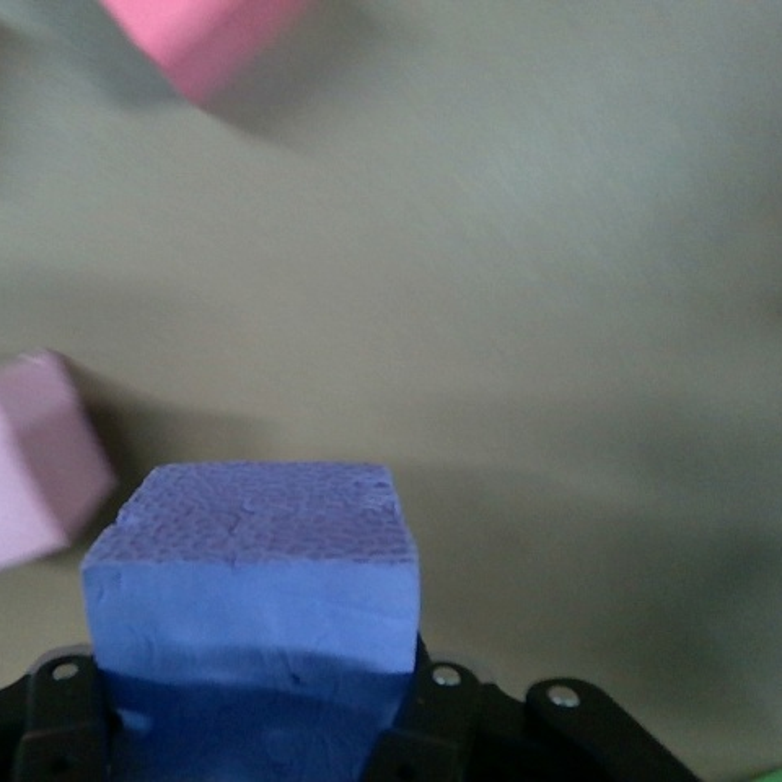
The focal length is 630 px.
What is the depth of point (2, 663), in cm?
27.7
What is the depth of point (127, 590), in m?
0.111
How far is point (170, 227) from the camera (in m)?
0.233
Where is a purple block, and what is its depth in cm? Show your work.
Location: (253, 587)
Opposite edges: (88, 622), (417, 622)
Size in pixels = 417 - 88 = 329 px
True size: about 5.9 cm
Distance from the camera = focal length * true size / size in pixels = 630 * 5.9 / 329 = 11.3 cm
